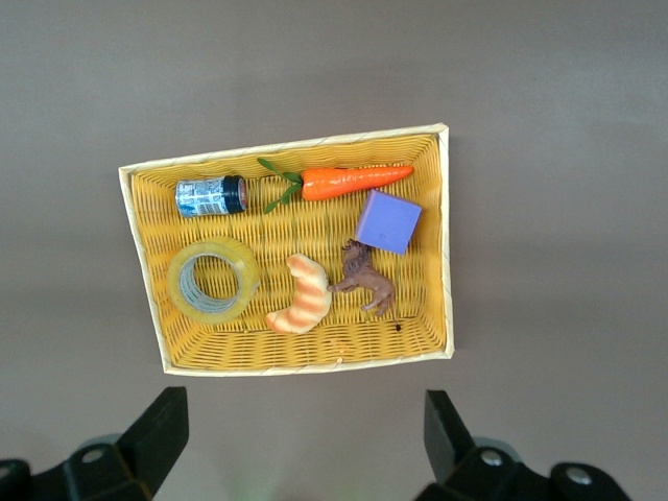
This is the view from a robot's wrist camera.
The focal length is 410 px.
> which direction does the tape need to be dragged to reach the brown basket at <351, 339>, right or left?
right
> For the tape to end up at the croissant, does it shift right or left?
right
> Moving the gripper 7 inches ahead, are its fingertips carried past the tape?
no
